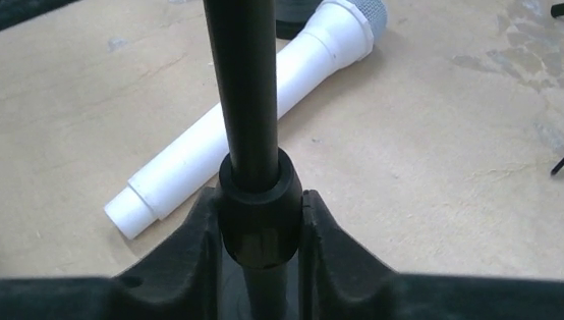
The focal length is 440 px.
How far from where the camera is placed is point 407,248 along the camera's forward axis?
0.254 metres

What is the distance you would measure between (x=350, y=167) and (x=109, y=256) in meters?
0.156

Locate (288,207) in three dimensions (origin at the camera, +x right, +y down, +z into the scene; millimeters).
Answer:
(2, 12, 117)

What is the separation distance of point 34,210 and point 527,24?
38.4cm

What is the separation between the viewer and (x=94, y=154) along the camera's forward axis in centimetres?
29.5

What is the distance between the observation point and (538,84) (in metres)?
0.317

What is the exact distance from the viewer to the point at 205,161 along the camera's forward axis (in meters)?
0.258

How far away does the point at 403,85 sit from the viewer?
320 mm

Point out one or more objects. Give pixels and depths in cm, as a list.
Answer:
- white-looking microphone [302, 71]: 28.5 cm

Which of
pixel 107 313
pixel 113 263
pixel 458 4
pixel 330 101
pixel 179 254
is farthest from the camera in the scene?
pixel 458 4

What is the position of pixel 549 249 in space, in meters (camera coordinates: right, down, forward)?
(0.150, 0.050, 0.252)

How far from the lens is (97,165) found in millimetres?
291

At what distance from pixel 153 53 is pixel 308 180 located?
0.548ft

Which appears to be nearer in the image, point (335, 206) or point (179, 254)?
point (179, 254)

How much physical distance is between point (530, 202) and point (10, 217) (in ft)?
1.049

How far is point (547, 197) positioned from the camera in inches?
10.59

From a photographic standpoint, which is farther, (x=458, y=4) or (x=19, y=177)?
(x=458, y=4)

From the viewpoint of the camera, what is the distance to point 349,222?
0.264 metres
